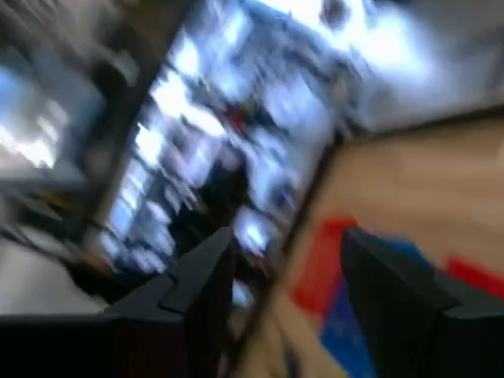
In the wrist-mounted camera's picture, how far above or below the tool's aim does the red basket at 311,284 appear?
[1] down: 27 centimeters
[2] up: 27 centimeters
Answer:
[1] down: 27 centimeters
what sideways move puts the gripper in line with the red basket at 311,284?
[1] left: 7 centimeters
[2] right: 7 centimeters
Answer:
[2] right: 7 centimeters
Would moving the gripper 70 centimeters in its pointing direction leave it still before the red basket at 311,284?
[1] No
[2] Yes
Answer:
[1] No
